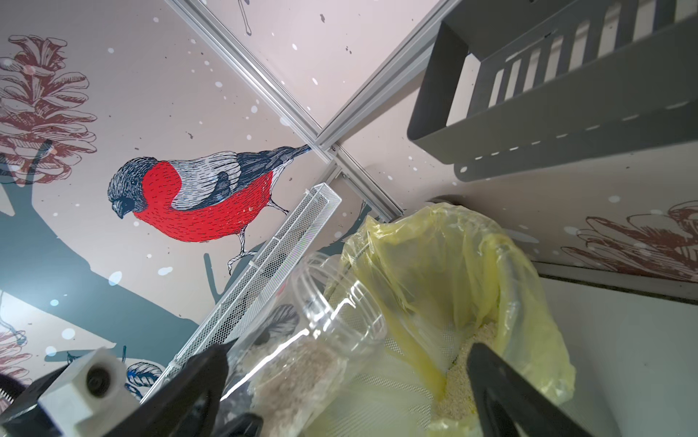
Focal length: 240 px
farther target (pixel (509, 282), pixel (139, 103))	Pixel (139, 103).
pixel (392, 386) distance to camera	360 millimeters.
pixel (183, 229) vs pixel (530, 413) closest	Pixel (530, 413).
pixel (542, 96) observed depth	110 millimeters.
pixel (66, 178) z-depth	429 millimeters.
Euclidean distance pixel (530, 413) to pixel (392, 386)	350 millimeters.
